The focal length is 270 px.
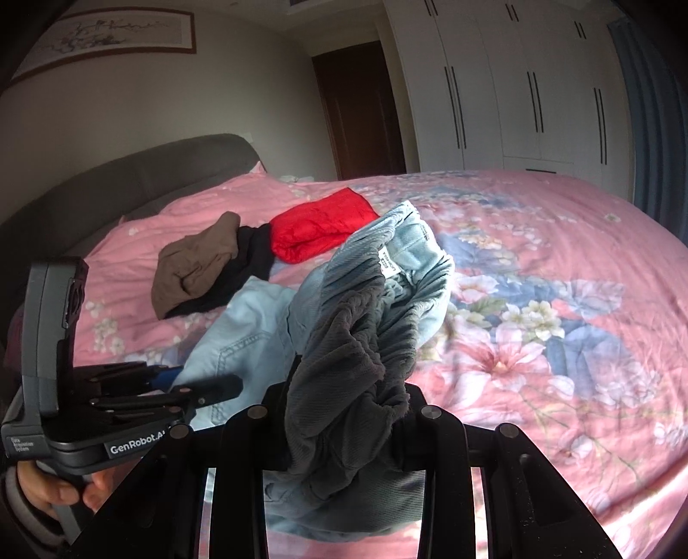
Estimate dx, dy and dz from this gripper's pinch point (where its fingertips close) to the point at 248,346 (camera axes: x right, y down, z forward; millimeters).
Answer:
(-74, 3, 64)

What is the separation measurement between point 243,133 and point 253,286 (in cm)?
205.3

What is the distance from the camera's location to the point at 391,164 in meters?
2.94

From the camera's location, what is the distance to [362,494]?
75 mm

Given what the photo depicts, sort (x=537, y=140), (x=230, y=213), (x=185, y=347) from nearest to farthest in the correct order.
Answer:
1. (x=185, y=347)
2. (x=230, y=213)
3. (x=537, y=140)

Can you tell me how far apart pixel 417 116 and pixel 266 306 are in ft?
7.33

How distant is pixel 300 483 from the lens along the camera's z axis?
80 mm

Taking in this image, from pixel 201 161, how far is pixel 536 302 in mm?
1419

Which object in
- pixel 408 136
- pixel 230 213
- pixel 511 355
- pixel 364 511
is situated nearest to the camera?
pixel 364 511

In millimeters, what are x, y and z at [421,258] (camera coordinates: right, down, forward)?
(41, -19, 134)

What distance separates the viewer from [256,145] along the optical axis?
186.5 centimetres

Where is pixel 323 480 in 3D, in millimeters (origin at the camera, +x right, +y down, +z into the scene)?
(-7, 65, 76)

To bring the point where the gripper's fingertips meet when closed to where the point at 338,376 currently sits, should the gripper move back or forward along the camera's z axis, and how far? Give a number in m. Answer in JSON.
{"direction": "back", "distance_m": 0.046}

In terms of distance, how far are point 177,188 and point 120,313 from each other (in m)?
0.78

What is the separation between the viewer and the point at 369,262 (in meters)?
0.11

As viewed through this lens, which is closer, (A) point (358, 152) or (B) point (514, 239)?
(B) point (514, 239)

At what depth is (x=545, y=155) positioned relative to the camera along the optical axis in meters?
1.52

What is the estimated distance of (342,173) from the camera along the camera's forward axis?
10.563 ft

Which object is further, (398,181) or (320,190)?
(320,190)

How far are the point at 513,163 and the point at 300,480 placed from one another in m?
2.48

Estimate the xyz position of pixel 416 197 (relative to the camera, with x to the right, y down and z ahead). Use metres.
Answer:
(0.224, -0.301, 0.758)

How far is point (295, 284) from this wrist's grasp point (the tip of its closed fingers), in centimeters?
33.6

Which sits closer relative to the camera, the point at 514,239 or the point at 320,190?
the point at 514,239

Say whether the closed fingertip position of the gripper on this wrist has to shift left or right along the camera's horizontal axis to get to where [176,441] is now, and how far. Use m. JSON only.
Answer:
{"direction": "left", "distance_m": 0.052}

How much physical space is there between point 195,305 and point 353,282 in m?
0.42

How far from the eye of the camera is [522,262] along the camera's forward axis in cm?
35.8

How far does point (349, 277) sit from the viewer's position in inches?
4.52
